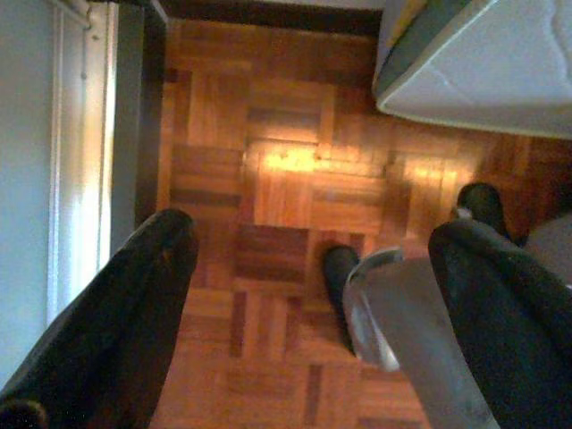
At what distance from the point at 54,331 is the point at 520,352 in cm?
8.1

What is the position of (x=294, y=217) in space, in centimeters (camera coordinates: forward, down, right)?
(63.3, 0.7, 0.9)

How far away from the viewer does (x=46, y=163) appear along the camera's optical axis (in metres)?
0.472

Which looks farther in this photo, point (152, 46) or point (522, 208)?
point (522, 208)

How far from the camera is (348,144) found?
0.620 metres

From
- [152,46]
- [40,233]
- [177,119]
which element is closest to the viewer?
[40,233]

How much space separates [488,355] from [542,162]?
68.0 centimetres

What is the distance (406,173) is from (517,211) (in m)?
0.207

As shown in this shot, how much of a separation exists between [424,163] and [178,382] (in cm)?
58.4

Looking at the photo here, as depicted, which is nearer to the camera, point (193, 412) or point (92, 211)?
point (92, 211)

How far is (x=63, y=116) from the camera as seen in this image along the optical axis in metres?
0.484

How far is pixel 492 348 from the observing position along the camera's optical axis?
0.075 metres

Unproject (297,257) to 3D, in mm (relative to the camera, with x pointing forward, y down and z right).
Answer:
(639, 77, 14)

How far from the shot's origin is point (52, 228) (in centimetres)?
49.4

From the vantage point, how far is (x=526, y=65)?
1.003ft

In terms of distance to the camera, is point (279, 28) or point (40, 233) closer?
point (40, 233)

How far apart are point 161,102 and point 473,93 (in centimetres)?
46.7

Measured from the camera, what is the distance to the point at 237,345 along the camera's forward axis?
2.138ft

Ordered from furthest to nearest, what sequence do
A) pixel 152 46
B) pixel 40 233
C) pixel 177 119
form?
pixel 177 119, pixel 152 46, pixel 40 233

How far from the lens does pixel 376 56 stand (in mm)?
601

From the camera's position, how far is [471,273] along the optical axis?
8.1 cm

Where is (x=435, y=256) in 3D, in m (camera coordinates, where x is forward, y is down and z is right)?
(0.100, 0.012, 0.040)
